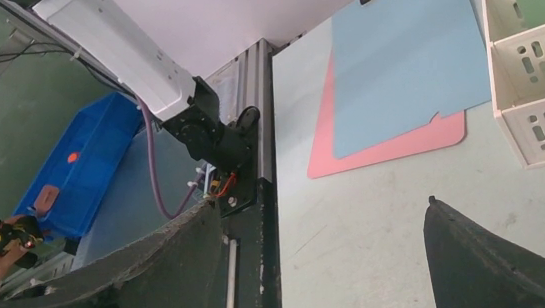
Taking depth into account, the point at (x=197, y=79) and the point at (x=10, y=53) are 46.0 cm apart.
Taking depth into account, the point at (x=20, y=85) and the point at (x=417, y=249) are 203.7 cm apart.
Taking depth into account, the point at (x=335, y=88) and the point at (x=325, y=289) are 30.4 cm apart.
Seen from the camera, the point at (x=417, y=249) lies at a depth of 41.3 cm.
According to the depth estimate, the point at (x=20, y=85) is 199.8 cm from the camera.
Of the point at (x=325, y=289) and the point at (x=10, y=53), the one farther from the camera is the point at (x=10, y=53).
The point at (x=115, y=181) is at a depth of 98.7 cm.
